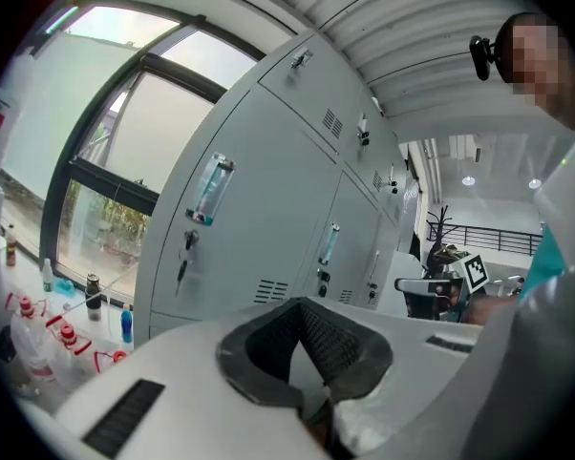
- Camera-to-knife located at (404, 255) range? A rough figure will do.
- Can't see any knife
- Where in the image can you see any closed doors?
- (265, 205)
